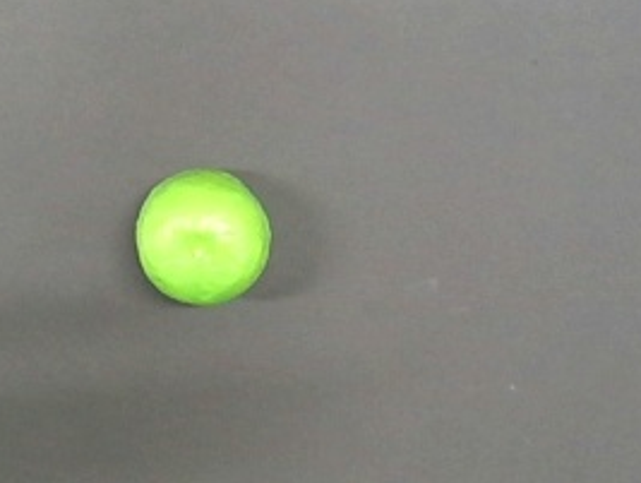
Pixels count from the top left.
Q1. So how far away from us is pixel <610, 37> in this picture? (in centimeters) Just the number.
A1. 55.6

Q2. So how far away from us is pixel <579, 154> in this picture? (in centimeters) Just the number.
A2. 57.2

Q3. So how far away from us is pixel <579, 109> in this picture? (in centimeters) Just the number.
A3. 56.6

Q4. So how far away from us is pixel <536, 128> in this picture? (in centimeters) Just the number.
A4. 56.8

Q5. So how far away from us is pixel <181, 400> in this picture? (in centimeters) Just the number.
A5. 60.0

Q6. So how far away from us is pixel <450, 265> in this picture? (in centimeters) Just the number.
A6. 58.6

